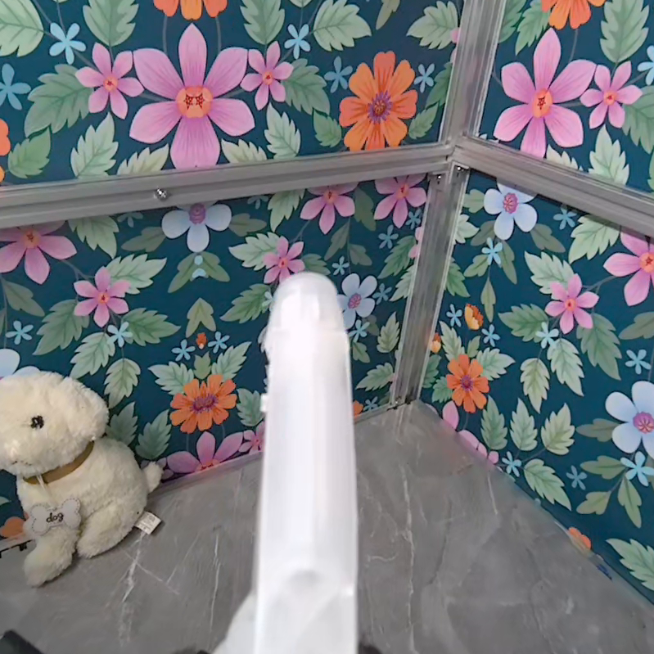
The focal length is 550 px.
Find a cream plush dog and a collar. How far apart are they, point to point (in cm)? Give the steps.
Cream plush dog: at (38, 422), depth ~ 61.2 cm
Collar: at (65, 470), depth ~ 63.9 cm
Difference in the image plane ~ 5.8 cm
Depth difference = 63.9 - 61.2 = 2.7 cm
Total distance = sqrt(difference in the image plane**2 + depth difference**2) = sqrt(5.8**2 + 2.7**2) = 6.4 cm
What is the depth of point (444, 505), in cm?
76.8
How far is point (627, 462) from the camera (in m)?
0.656
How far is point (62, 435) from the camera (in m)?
0.613
